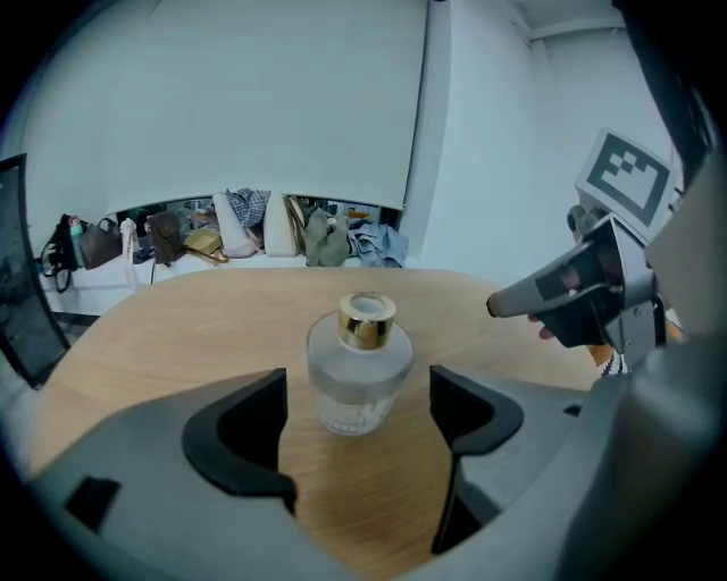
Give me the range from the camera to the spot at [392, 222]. Estimated at 1.049 meters.
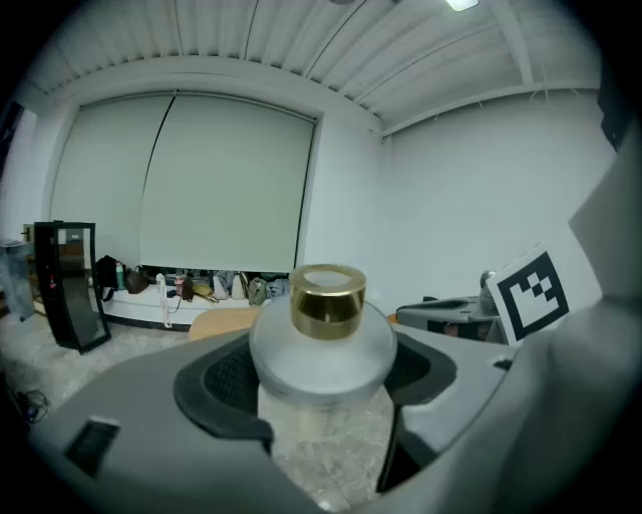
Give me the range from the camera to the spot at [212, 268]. Estimated at 1.384 meters.
